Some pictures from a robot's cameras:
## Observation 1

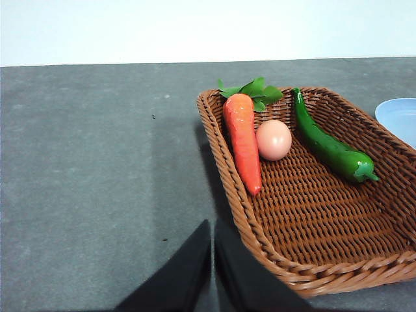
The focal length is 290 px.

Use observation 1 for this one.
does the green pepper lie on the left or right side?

right

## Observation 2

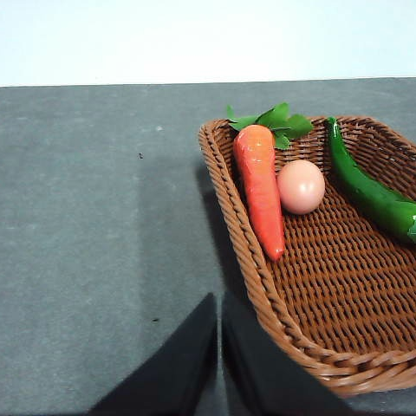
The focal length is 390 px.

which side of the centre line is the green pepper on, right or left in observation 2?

right

